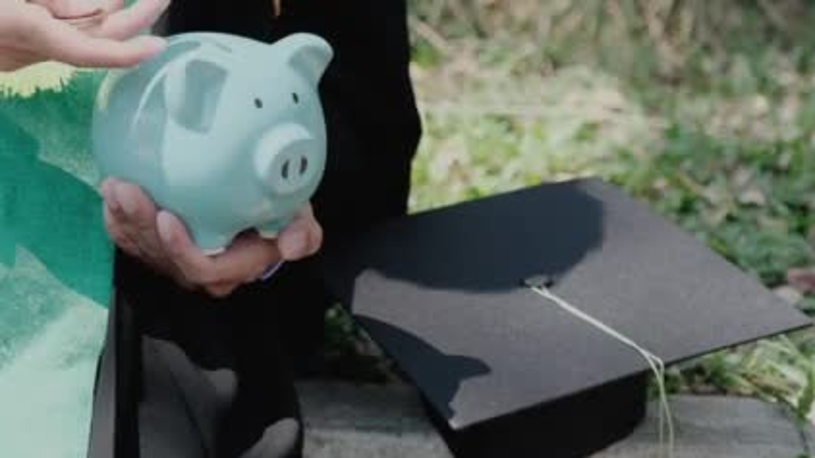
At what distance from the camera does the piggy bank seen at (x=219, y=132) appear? It's roughly 122.6 cm from the lens.
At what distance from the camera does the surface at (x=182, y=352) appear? It's roughly 130.9 cm from the lens.
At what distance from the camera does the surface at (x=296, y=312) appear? It's roughly 155.3 cm from the lens.
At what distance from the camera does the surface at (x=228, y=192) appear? It's roughly 123.5 cm from the lens.
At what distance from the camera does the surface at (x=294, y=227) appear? It's roughly 128.5 cm from the lens.
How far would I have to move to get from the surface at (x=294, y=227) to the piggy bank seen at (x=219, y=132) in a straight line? 8.9 cm
